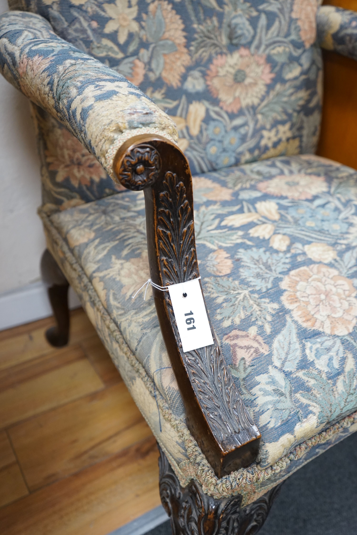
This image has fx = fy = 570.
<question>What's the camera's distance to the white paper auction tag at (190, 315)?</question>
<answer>approximately 0.589 meters</answer>
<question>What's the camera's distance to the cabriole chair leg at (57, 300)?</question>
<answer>approximately 1.106 meters</answer>
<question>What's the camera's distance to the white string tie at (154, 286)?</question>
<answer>approximately 0.587 meters</answer>
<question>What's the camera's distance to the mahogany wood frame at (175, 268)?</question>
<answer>approximately 0.576 meters</answer>
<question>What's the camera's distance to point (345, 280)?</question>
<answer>approximately 0.717 meters</answer>
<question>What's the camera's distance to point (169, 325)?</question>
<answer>approximately 0.588 meters</answer>
